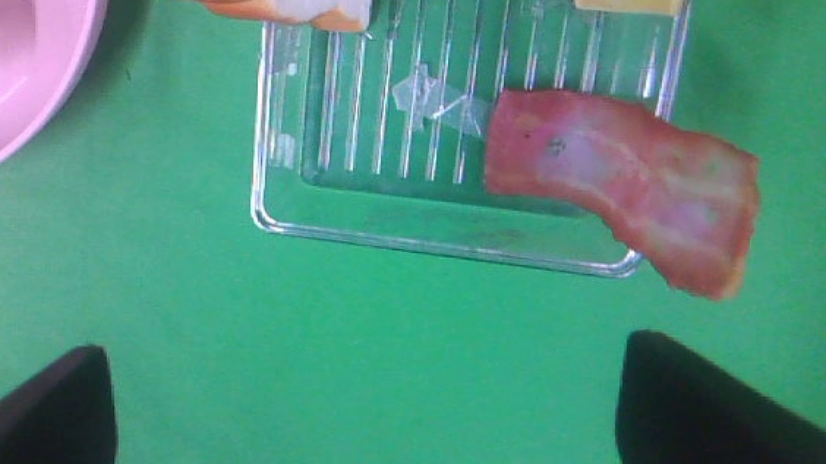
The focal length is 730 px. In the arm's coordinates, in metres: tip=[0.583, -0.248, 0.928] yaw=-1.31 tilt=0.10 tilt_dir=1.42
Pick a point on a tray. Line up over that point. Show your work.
Tray: pixel (372, 119)
Where the gripper would land: (389, 135)
Error right in the image ≈ -0.008 m
Error up in the image ≈ 0.006 m
Image right, in the arm's axes = (cos(yaw), sin(yaw)) = (cos(-1.31), sin(-1.31)) = (0.258, -0.966)
Image up, in the arm's axes = (-sin(yaw), cos(yaw)) = (0.966, 0.258)
Move = error right × image right + error up × image up = -0.008 × (0.258, -0.966) + 0.006 × (0.966, 0.258) = (0.004, 0.009) m
Goal = tip + move = (0.583, -0.248) + (0.004, 0.009) = (0.587, -0.239) m
Length of the move = √(0.004² + 0.009²) = 0.010 m
Already lined up (within 0.02 m)? 0.010 < 0.02, so yes
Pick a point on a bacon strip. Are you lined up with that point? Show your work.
Bacon strip: pixel (674, 191)
Where the gripper would land: (389, 135)
Error right in the image ≈ 0.087 m
Error up in the image ≈ 0.003 m
Image right, in the arm's axes = (cos(yaw), sin(yaw)) = (cos(-1.31), sin(-1.31)) = (0.258, -0.966)
Image up, in the arm's axes = (-sin(yaw), cos(yaw)) = (0.966, 0.258)
Move = error right × image right + error up × image up = 0.087 × (0.258, -0.966) + 0.003 × (0.966, 0.258) = (0.025, -0.083) m
Goal = tip + move = (0.583, -0.248) + (0.025, -0.083) = (0.608, -0.331) m
Length of the move = √(0.025² + (-0.083)²) = 0.087 m
Lined up (within 0.02 m)? 0.087 ≥ 0.02, so no
